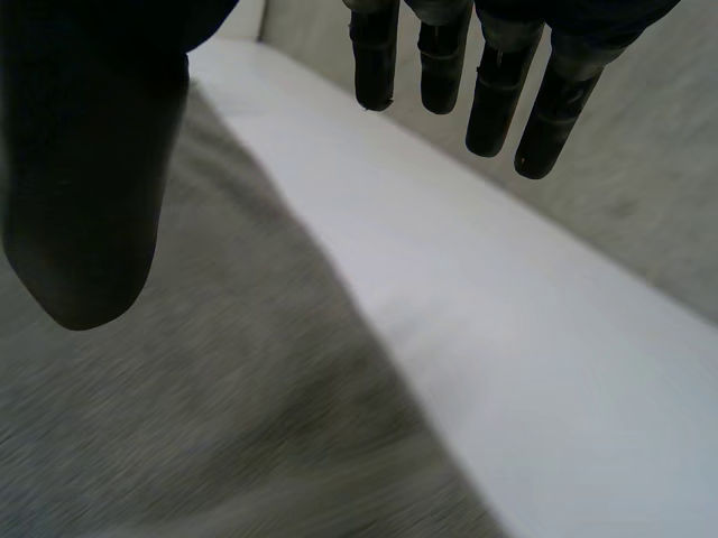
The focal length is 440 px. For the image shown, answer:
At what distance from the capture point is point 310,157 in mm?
555

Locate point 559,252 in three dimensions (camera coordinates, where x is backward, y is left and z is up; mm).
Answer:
(-594, -275, 17)

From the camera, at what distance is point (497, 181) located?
0.717 m

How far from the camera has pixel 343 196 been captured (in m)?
0.503

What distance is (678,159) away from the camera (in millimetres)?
560

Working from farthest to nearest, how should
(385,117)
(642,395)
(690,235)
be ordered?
(385,117) > (690,235) > (642,395)

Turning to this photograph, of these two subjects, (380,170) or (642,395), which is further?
(380,170)

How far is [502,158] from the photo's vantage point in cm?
70.4

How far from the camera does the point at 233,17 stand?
2.847 feet

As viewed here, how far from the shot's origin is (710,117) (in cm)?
53.0

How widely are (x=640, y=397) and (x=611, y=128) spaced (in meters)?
0.372

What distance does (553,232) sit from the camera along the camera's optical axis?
2.127 ft

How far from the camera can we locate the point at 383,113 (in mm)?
812

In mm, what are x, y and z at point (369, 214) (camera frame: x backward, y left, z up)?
(-491, -16, 56)

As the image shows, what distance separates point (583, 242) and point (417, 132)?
33.0 centimetres

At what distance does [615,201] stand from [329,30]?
1.944 feet

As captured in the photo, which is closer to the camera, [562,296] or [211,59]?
[562,296]

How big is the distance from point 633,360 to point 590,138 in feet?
1.066

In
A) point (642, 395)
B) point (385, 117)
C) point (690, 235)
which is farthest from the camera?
point (385, 117)

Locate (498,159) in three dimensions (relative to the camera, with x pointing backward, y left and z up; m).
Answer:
(-0.707, -0.230, 0.169)

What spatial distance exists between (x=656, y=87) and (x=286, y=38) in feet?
2.229

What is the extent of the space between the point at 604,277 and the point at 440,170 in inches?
10.85

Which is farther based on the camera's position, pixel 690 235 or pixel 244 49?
pixel 244 49
